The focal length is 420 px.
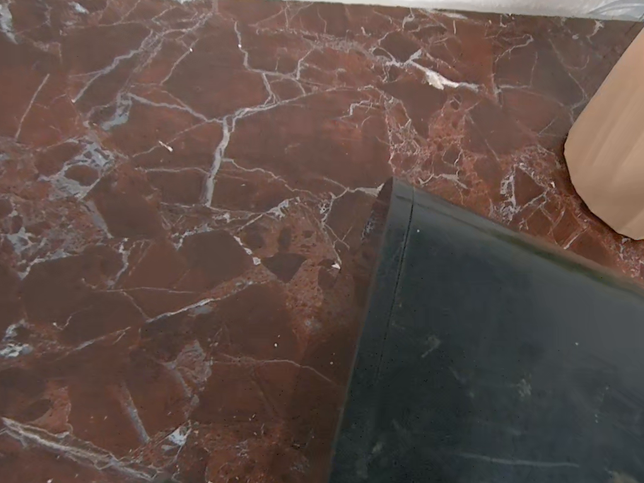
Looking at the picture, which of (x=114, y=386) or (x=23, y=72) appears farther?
(x=23, y=72)

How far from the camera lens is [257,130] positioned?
380mm

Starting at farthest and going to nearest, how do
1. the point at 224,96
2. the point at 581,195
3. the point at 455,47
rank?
the point at 455,47 → the point at 581,195 → the point at 224,96

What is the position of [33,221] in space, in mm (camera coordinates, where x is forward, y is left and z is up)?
(314, 186, 11)

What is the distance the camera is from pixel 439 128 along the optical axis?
42.8 centimetres

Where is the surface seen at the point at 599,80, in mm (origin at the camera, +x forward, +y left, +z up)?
(528, -375, 204)

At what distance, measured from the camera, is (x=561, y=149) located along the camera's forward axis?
17.94 inches

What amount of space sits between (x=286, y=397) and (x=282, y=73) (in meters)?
0.274

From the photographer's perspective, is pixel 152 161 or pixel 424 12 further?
pixel 424 12

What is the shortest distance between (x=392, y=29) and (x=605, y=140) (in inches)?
9.88

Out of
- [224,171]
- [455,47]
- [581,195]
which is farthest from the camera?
[455,47]

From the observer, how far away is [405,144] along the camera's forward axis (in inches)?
16.14

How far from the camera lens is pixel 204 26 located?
41.7cm

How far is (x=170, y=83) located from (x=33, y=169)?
118mm

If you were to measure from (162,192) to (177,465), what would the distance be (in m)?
0.179

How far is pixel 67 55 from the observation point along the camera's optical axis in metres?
0.374

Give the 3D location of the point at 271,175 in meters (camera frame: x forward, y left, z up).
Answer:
(0.365, 0.038, 0.050)

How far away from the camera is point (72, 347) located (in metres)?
0.286

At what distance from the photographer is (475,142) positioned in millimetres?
430

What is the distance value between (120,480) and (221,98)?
0.905 ft

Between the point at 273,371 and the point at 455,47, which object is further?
the point at 455,47

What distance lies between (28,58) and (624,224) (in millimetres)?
544

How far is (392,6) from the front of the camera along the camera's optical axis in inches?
19.26
